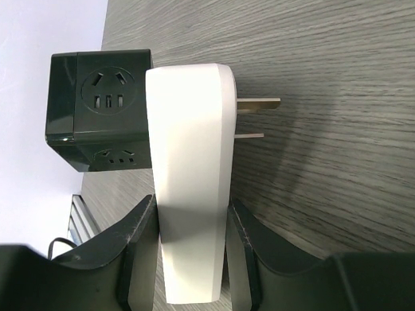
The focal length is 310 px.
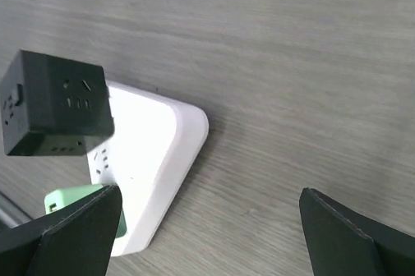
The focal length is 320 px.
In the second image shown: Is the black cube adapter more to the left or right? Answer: Left
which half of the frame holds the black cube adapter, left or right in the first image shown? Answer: Left
